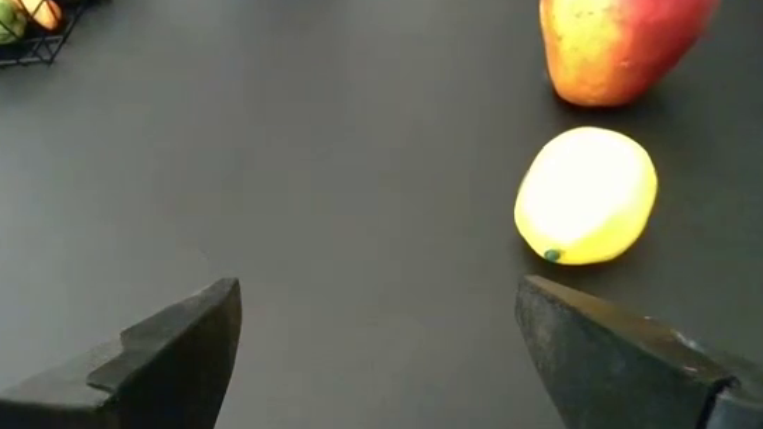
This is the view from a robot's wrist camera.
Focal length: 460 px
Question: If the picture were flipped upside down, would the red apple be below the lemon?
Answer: Yes

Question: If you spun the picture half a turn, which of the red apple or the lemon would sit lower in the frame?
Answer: The red apple

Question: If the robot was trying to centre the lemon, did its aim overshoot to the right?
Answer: No

